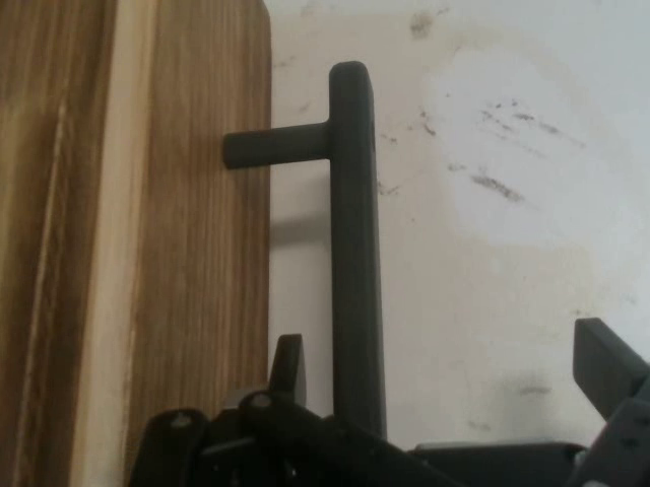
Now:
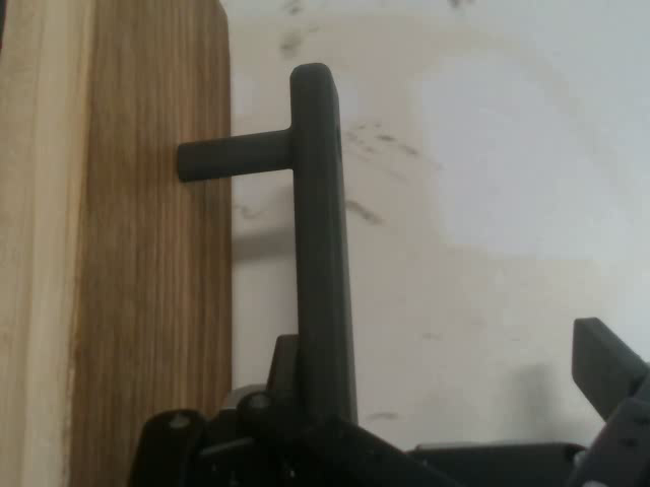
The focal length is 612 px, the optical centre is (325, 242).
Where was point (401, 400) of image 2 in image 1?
[548, 374]
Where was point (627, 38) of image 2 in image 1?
out of view
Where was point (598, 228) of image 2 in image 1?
out of view
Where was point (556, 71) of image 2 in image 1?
out of view
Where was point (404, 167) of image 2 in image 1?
[546, 145]
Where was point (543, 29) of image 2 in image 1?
out of view
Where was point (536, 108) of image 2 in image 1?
out of view
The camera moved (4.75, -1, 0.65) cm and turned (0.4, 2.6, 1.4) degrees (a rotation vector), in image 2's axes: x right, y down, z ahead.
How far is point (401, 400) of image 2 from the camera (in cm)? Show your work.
Same point in image 1: (548, 374)
Lens distortion: small
With the camera's turn undone = (548, 374) rotated by (-0.4, -2.6, -1.4) degrees = (520, 371)
Parallax in x = 520 - 401 = 119 px
Pixels from centre = 520 - 325 = 195 px
Depth = (focal length * move right - pixels from centre * move ahead) / parallax = (612 * 4.75 - 195 * 0.65) / 119 = (2907 - 126.75) / 119 = 2780.25 / 119 = 23.4 cm
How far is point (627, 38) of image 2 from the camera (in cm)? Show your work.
Same point in image 1: out of view, so can't triangulate
Depth ≈ 25.8 cm
